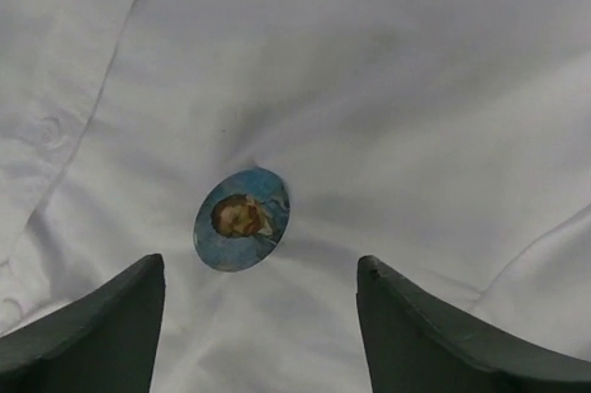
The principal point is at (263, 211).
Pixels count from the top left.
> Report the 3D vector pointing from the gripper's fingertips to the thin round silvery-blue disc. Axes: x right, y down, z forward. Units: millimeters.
(-7, -13, 35)
